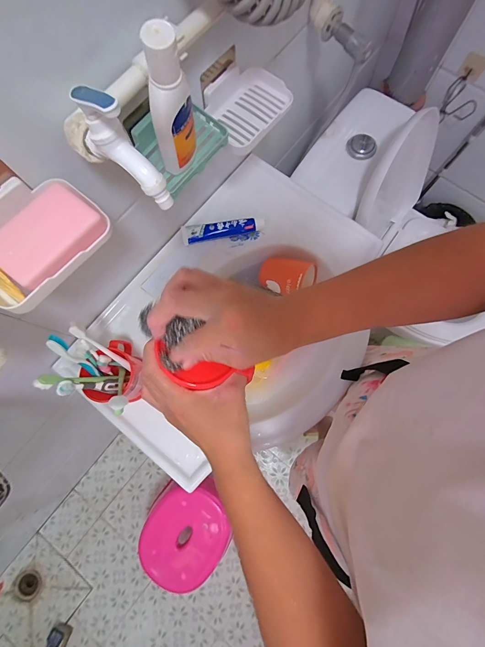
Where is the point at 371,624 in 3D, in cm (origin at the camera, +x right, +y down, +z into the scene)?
(8.1, 19.0, 19.5)

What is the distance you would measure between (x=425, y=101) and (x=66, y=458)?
1.766 meters

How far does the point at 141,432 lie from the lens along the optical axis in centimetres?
56.2

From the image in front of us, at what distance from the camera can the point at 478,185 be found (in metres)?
1.129

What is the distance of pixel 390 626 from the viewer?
18.1 cm

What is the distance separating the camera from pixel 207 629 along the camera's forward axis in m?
1.170

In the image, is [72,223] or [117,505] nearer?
[72,223]

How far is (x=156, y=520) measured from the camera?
993 millimetres

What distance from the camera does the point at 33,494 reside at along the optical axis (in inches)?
45.30

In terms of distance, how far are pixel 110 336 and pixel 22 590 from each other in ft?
4.259

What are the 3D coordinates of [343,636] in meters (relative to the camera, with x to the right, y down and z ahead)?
(0.082, 0.252, 0.248)

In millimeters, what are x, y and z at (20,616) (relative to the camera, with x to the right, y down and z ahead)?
(-841, 1110, 1169)

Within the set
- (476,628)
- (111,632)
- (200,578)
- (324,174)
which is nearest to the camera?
(476,628)

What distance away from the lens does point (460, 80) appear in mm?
942

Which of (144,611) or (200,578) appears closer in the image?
(200,578)

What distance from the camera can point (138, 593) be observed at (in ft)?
3.884

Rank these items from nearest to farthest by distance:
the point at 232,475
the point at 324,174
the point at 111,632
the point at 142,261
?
1. the point at 232,475
2. the point at 142,261
3. the point at 324,174
4. the point at 111,632

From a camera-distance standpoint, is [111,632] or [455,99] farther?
[111,632]

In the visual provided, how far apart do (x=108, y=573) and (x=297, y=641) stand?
4.349 ft

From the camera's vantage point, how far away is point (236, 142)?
1.571 ft

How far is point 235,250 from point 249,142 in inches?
8.57

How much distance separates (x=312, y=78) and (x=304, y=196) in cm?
31.0

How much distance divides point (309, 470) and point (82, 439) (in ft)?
3.491
